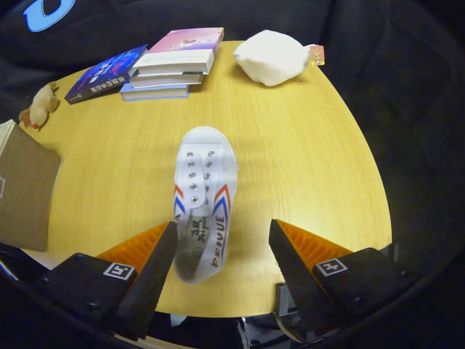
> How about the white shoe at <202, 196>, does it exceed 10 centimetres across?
no
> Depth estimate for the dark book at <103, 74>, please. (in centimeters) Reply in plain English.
Maybe 37.7 centimetres.
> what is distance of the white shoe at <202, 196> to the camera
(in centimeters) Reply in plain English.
Around 21.5 centimetres.
